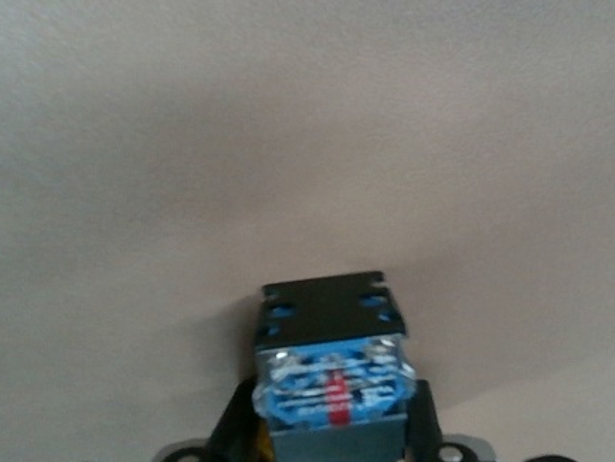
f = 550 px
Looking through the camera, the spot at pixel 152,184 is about 13.3 centimeters away.
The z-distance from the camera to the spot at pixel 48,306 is 14.5 centimeters.
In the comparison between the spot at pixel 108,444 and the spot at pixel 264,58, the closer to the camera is the spot at pixel 264,58.
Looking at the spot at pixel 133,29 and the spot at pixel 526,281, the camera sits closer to the spot at pixel 133,29.
